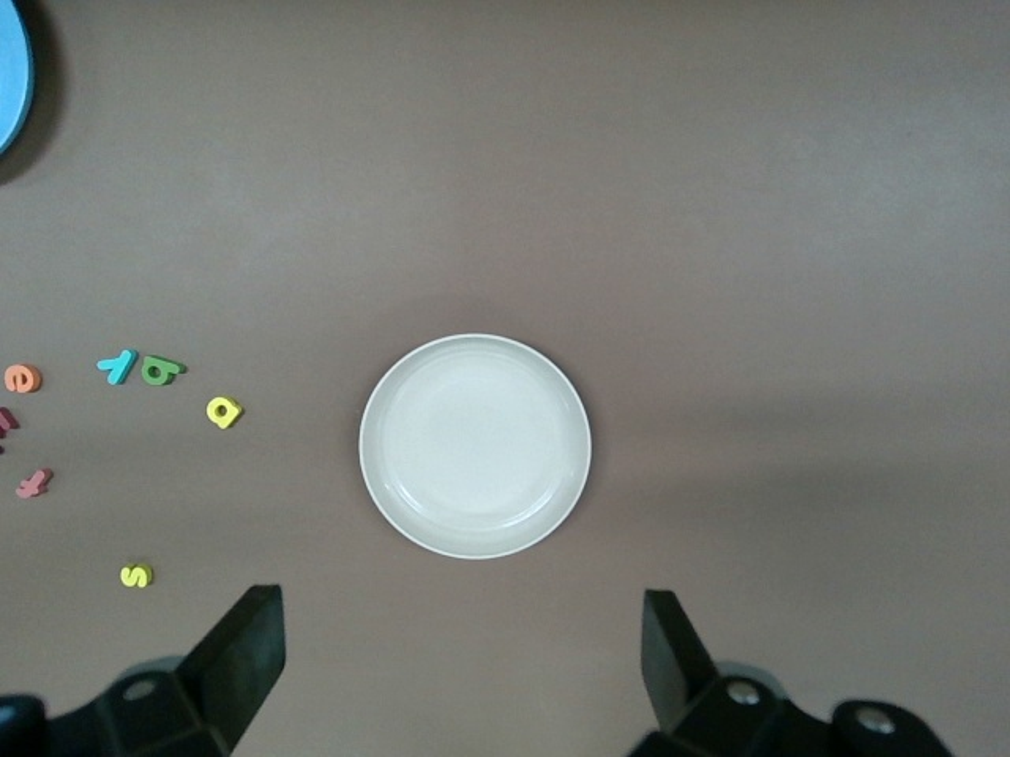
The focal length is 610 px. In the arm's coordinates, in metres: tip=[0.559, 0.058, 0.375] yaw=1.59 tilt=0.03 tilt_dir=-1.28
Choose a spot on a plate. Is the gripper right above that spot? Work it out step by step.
Plate: at (475, 445)
Spot straight below the gripper: (504, 396)
Error right in the picture ≈ -0.026 m
Error up in the picture ≈ -0.045 m
Picture right, in the arm's axes = (cos(yaw), sin(yaw)) = (cos(1.59), sin(1.59)) = (-0.019, 1.000)
Picture up, in the arm's axes = (-sin(yaw), cos(yaw)) = (-1.000, -0.019)
Move = error right · picture right + error up · picture up = -0.026 · (-0.019, 1.000) + (-0.045) · (-1.000, -0.019) = (0.045, -0.025) m
Goal = tip + move = (0.559, 0.058) + (0.045, -0.025) = (0.604, 0.033) m
Distance to move = √(0.045² + (-0.025)²) = 0.051 m
Lined up (within 0.02 m)? 0.051 ≥ 0.02, so no
